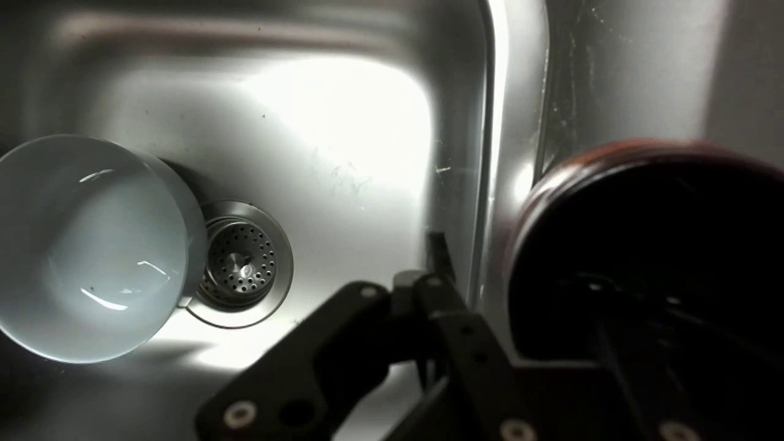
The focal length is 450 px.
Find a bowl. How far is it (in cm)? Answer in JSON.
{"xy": [105, 231], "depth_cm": 41.9}
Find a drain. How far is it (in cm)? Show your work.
Location: (248, 271)
Endpoints: (234, 327), (252, 205)
Size in pixels = √((252 - 234)² + (327 - 205)²) = 123 px
True size ≈ 11.5 cm
Depth = focal length × true size / size in pixels = 450 × 11.5 / 123 = 42.1 cm
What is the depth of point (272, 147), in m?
0.40
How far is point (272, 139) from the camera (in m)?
0.40
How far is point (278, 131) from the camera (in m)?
0.40
